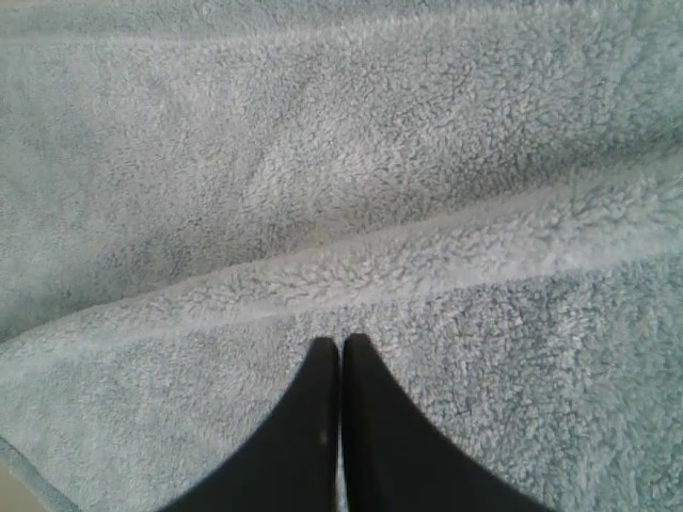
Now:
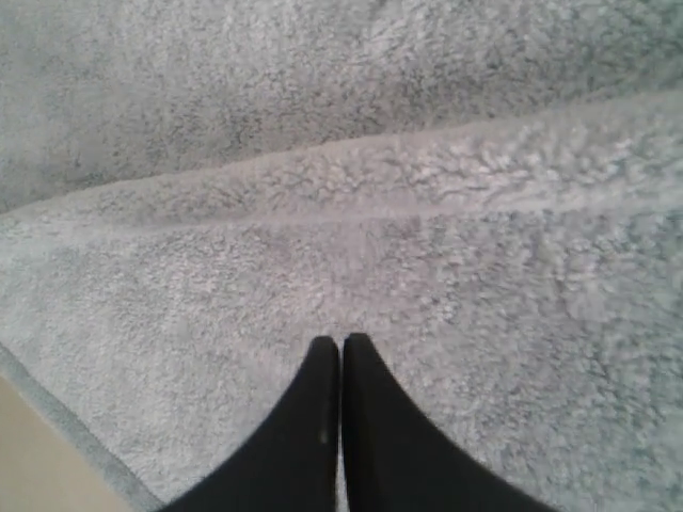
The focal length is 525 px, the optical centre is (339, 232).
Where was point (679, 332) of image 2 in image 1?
[451, 381]
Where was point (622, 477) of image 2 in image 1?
hidden
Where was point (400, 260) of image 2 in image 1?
[289, 347]
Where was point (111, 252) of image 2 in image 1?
[97, 361]
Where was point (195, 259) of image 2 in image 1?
[156, 361]
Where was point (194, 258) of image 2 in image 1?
[155, 360]
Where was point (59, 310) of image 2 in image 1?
[60, 414]
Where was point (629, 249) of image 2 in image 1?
[415, 326]
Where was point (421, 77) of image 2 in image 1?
[283, 219]
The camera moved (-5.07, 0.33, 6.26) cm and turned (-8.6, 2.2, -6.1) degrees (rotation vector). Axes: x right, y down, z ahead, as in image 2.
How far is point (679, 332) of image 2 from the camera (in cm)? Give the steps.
Same point in image 1: (451, 381)
Lens distortion: small
Without the rotation = (451, 381) rotated by (8.6, -2.2, 6.1) degrees = (415, 308)
Disparity in x = 415 - 679 = -264 px
Pixels from centre = 415 - 339 = 76 px
Depth = (focal length · move right - pixels from centre · move ahead) / disparity = (525 · (-5.07) - 76 · 6.26) / (-264) = (-2661.75 - 475.76) / (-264) = -3137.51 / (-264) = 11.9 cm
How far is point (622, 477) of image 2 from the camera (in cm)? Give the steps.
Same point in image 1: hidden, so can't triangulate
Depth by eye ≈ 13.2 cm
